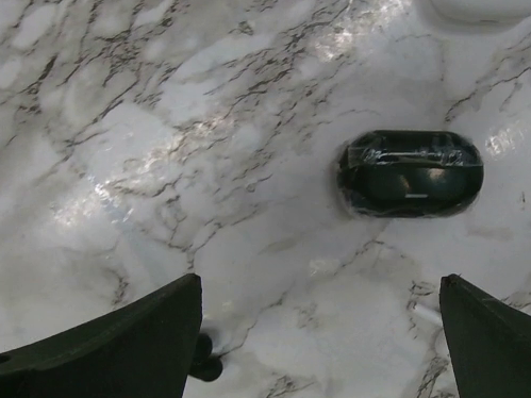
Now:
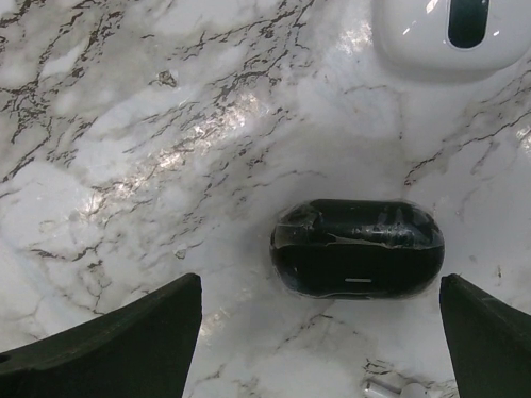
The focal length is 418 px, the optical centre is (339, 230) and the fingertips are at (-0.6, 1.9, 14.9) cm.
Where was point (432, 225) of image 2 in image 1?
[474, 148]
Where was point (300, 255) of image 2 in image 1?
[368, 174]
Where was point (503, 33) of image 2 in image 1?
out of view
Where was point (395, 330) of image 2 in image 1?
[437, 252]
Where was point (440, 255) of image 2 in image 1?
[481, 175]
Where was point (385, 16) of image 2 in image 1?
out of view
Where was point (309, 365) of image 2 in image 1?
[362, 289]
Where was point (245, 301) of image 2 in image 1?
[306, 230]
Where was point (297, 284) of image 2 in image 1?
[365, 201]
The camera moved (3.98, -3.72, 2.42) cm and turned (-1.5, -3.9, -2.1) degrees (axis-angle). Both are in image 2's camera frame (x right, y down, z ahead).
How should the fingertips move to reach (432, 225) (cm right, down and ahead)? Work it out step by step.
Same point in image 1: (474, 148)
Lens distortion: small
With the camera's turn undone = (474, 148) rotated by (1.5, 3.9, 2.1) degrees = (510, 140)
Shift in y = 140 − 225 = -85 px
Pixels from centre = 140 − 230 = -90 px
Depth = (focal length × move down − pixels from centre × move ahead) / shift = (418 × (-3.72) − (-90) × 2.42) / (-85) = (-1554.96 − (-217.8)) / (-85) = -1337.16 / (-85) = 15.7 cm
Right of the camera = (x − centre x) × depth / focal length = (432 − 339) × 15.7 / 418 = 3.5 cm
Down from the camera = (y − centre y) × depth / focal length = (225 − 230) × 15.7 / 418 = -0.2 cm
From the fingertips = (right, down, depth) − fingertips = (3.5, -0.2, 15.7) − (-0.6, 1.9, 14.9) = (4.1, -2.1, 0.8) cm
Between the fingers? no
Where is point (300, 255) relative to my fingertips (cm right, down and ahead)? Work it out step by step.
Same point in image 1: (368, 174)
Lens distortion: small
With the camera's turn undone = (368, 174) rotated by (1.5, 3.9, 2.1) degrees = (399, 164)
Shift in x = 399 − 300 = 99 px
Pixels from centre = 399 − 339 = 60 px
Depth = (focal length × move right − pixels from centre × move ahead) / shift = (418 × 3.98 − 60 × 2.42) / 99 = (1663.64 − 145.2) / 99 = 1518.44 / 99 = 15.3 cm
Right of the camera = (x − centre x) × depth / focal length = (300 − 339) × 15.3 / 418 = -1.4 cm
Down from the camera = (y − centre y) × depth / focal length = (255 − 230) × 15.3 / 418 = 0.9 cm
From the fingertips = (right, down, depth) − fingertips = (-1.4, 0.9, 15.3) − (-0.6, 1.9, 14.9) = (-0.8, -1.0, 0.4) cm
Between the fingers? maybe
